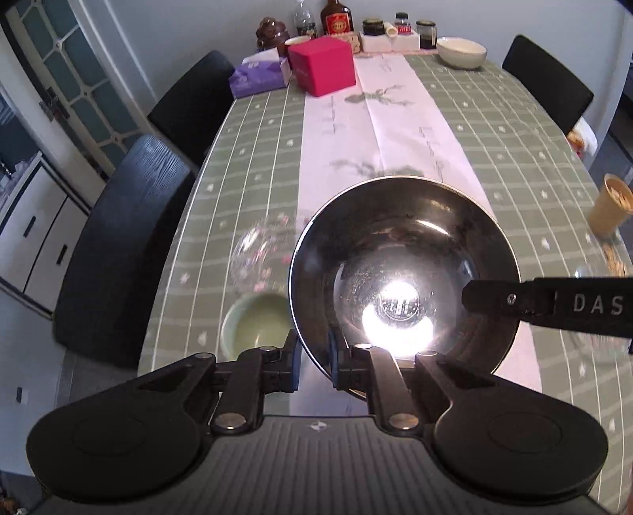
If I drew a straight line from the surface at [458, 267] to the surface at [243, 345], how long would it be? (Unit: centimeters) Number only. 24.7
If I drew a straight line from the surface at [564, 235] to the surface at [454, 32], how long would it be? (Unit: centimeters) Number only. 83.2
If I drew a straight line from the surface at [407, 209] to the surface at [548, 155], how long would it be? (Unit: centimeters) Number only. 49.0
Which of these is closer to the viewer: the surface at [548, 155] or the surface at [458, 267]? surface at [458, 267]
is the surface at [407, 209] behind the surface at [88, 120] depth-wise No.
